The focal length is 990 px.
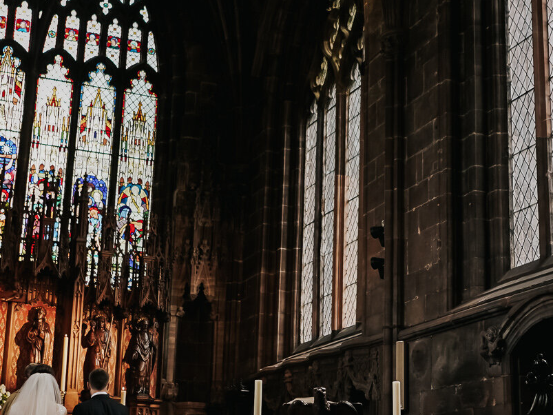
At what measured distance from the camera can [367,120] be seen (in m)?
14.7

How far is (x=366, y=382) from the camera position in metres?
13.2

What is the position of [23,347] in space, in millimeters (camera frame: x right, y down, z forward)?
(-4219, 2330, 16556)

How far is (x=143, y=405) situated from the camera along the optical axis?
17.0m

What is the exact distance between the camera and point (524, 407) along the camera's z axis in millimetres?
9713

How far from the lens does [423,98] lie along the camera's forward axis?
1321 cm

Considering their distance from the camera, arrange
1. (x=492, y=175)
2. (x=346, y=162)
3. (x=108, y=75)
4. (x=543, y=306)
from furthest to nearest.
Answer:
1. (x=108, y=75)
2. (x=346, y=162)
3. (x=492, y=175)
4. (x=543, y=306)

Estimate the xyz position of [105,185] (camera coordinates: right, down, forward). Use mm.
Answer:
(-3214, -406, 18696)

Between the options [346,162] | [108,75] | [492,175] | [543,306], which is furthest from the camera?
[108,75]

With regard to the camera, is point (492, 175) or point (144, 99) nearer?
point (492, 175)

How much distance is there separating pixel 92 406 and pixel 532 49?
6.76 meters

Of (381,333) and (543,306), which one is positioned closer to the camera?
(543,306)

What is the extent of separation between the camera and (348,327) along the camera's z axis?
49.5 feet

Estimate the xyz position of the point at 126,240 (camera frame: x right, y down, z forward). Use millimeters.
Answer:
(-2723, 608, 18008)

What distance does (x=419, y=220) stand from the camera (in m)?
12.8

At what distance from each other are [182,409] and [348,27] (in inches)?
285

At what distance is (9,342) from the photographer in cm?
1657

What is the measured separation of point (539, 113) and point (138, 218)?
9308 mm

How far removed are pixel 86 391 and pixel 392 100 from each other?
5642 millimetres

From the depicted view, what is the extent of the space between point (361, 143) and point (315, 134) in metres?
2.72

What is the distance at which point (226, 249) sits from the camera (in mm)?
18403

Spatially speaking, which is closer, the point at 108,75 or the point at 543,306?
the point at 543,306

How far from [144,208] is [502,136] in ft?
28.4
